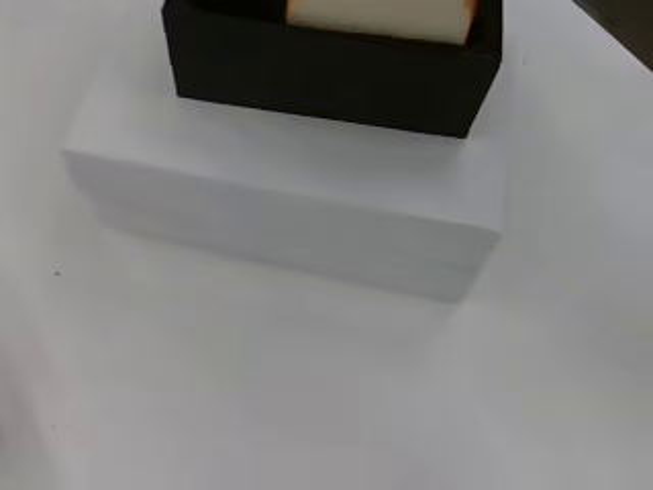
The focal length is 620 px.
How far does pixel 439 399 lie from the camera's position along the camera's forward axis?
0.434 meters

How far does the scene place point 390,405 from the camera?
42.9 cm

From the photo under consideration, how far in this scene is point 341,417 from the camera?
1.387 ft

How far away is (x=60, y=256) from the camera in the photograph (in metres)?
0.465

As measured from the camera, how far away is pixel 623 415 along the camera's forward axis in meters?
0.439

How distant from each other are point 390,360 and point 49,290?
251mm

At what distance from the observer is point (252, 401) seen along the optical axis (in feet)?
1.391

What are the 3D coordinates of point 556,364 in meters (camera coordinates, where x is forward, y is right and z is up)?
(0.452, 0.164, -0.087)

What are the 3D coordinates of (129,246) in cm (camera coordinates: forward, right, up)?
(47.4, -15.2, -0.1)

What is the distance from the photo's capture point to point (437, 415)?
1.404 ft

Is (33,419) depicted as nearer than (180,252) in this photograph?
Yes

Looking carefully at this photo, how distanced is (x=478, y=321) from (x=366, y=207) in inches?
5.65

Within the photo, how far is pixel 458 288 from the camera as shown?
1.477 feet

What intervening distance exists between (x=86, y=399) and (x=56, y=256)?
113 mm

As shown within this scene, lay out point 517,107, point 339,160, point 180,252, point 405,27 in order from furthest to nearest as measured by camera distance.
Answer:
1. point 517,107
2. point 180,252
3. point 339,160
4. point 405,27

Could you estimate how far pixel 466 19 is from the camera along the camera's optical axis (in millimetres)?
341

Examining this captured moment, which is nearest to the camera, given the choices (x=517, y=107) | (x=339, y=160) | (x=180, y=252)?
(x=339, y=160)

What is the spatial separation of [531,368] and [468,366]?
0.046 metres

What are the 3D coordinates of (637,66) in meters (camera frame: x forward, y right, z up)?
(0.602, 0.297, 0.172)

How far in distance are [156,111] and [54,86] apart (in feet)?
0.597

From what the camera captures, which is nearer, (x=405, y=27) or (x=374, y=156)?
(x=405, y=27)

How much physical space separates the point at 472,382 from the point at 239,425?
6.49 inches
